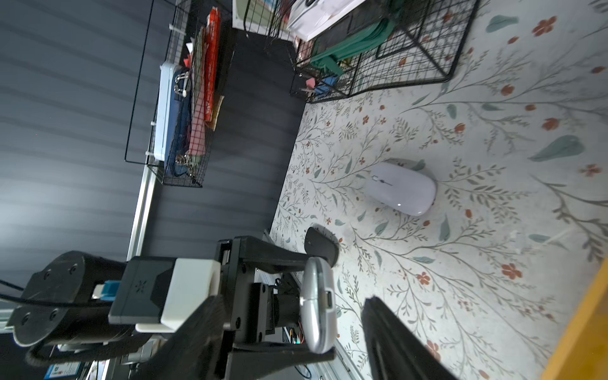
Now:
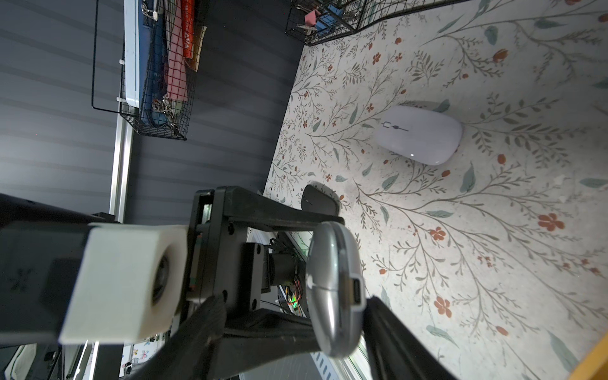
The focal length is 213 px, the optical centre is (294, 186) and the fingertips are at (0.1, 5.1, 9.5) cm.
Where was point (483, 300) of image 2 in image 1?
[465, 343]
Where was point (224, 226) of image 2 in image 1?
[239, 266]
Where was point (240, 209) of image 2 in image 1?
[251, 252]
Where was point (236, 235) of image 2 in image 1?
[247, 275]
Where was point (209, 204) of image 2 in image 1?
[228, 250]
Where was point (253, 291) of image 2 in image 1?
[259, 325]
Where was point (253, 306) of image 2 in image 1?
[259, 338]
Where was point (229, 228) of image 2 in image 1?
[243, 268]
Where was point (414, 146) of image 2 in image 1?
[399, 198]
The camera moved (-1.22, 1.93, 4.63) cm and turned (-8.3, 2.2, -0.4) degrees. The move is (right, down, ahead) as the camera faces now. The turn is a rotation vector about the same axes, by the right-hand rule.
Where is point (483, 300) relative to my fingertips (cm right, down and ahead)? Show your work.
Match in image 1: (465, 343)
Lens distortion: small
Corrected for the turn = (465, 343) rotated by (8.3, -2.2, 0.4) degrees = (437, 297)
Shift in x = 437 − 483 = -46 px
Pixels from centre = 437 − 294 = 143 px
Depth = (focal length × move right − pixels from centre × move ahead) ÷ shift = (213 × (-1.22) − 143 × 4.63) ÷ (-46) = (-259.86 − 662.09) ÷ (-46) = -921.95 ÷ (-46) = 20.0 cm
Right of the camera ≈ 17.8 cm
Down from the camera ≈ 10.0 cm
From the fingertips = (right, down, depth) − fingertips = (17.8, 10.0, 20.0) − (0.1, 5.1, 9.5) = (17.7, 4.9, 10.5) cm
Would closing now pinch that exact spot? no
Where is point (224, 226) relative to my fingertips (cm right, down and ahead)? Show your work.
Match in image 1: (239, 266)
Lens distortion: small, but non-square pixels can throw off triangulation
Depth by eye ≈ 13.8 cm
Right of the camera ≈ -4.5 cm
Down from the camera ≈ 2.4 cm
From the fingertips = (right, down, depth) − fingertips = (-4.5, 2.4, 13.8) − (0.1, 5.1, 9.5) = (-4.6, -2.7, 4.3) cm
Would closing now pinch that exact spot? no
